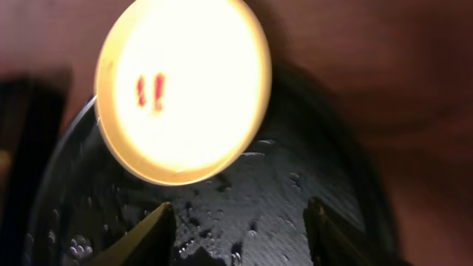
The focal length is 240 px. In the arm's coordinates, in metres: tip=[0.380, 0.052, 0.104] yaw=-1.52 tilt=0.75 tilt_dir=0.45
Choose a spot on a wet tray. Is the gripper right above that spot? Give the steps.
Wet tray: pixel (296, 184)
Going straight down, the gripper lands at: (280, 206)
Gap right in the image: about 0.014 m
Gap up in the image: about 0.018 m
Image right, in the arm's axes = (cos(yaw), sin(yaw)) = (cos(-1.52), sin(-1.52)) = (0.051, -0.999)
Image up, in the arm's axes = (-sin(yaw), cos(yaw)) = (0.999, 0.051)
Move = gap right * image right + gap up * image up = 0.014 * (0.051, -0.999) + 0.018 * (0.999, 0.051) = (0.019, -0.013) m
Target = tip + move = (0.380, 0.052) + (0.019, -0.013) = (0.399, 0.039) m
Distance to move = sqrt(0.019^2 + (-0.013)^2) = 0.023 m
Lined up (within 0.02 m)? 0.023 >= 0.02, so no
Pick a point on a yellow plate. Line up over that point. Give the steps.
Yellow plate: pixel (181, 88)
Going straight down, the gripper lands at: (280, 206)
Gap right in the image: about -0.086 m
Gap up in the image: about 0.107 m
Image right, in the arm's axes = (cos(yaw), sin(yaw)) = (cos(-1.52), sin(-1.52)) = (0.051, -0.999)
Image up, in the arm's axes = (-sin(yaw), cos(yaw)) = (0.999, 0.051)
Move = gap right * image right + gap up * image up = -0.086 * (0.051, -0.999) + 0.107 * (0.999, 0.051) = (0.103, 0.091) m
Target = tip + move = (0.380, 0.052) + (0.103, 0.091) = (0.483, 0.143) m
Distance to move = sqrt(0.103^2 + 0.091^2) = 0.137 m
Lined up already (within 0.02 m)? 0.137 >= 0.02, so no
